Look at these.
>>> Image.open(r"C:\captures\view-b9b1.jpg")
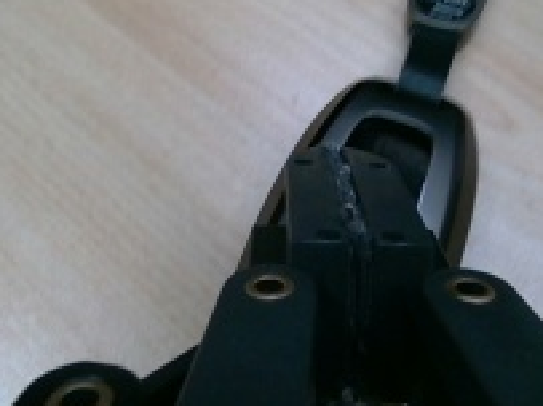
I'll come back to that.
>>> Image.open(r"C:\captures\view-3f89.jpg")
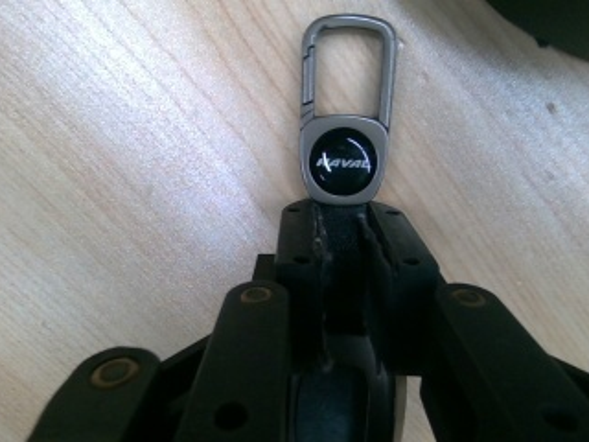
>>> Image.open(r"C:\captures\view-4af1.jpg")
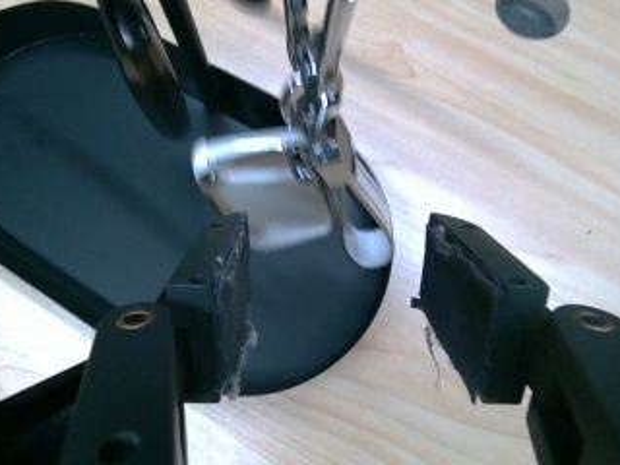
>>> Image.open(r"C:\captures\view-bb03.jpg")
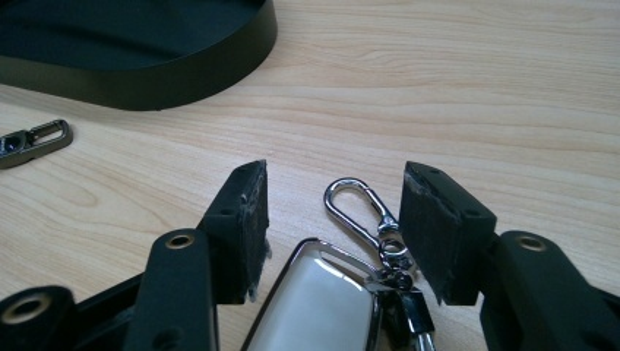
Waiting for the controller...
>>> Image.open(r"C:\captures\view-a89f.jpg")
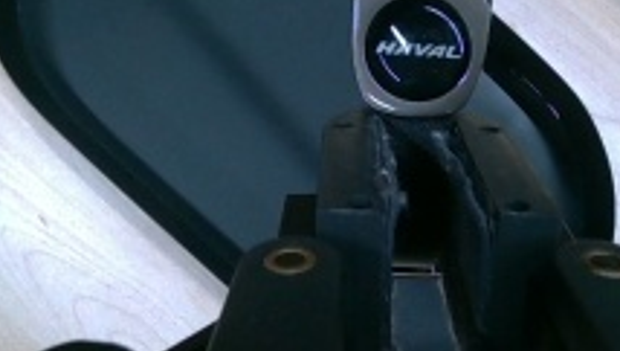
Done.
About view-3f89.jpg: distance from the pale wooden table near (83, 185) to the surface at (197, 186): 30 mm
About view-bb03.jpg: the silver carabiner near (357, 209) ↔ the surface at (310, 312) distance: 51 mm
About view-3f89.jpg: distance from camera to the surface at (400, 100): 98 mm
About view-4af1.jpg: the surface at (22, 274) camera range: 235 mm
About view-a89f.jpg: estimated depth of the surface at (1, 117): 290 mm
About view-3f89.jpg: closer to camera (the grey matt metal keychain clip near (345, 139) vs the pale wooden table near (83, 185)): The grey matt metal keychain clip
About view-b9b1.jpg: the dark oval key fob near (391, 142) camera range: 126 mm
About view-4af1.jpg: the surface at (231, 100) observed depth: 259 mm
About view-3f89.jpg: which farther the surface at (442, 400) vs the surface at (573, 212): The surface at (573, 212)
